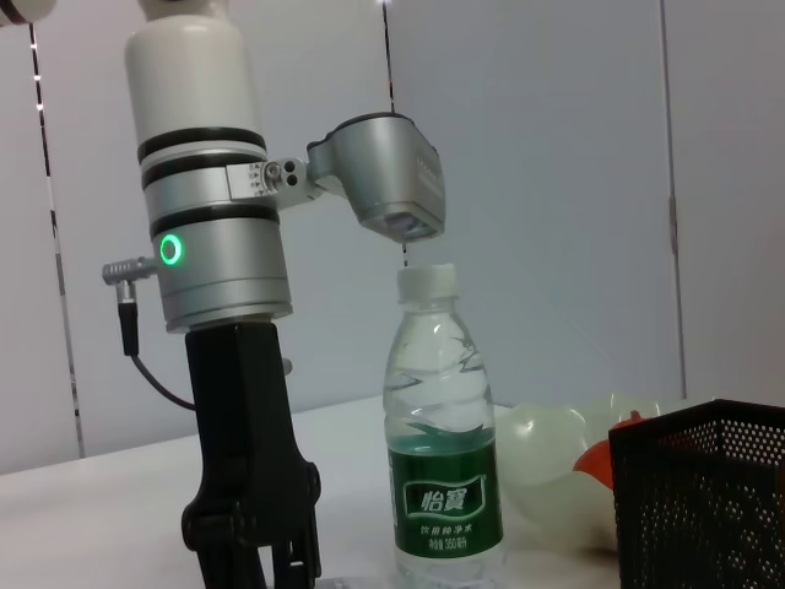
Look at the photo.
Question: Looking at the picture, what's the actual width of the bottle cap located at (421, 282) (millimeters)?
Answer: Roughly 17 millimeters

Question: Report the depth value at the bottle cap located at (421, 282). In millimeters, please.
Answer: Roughly 386 millimeters

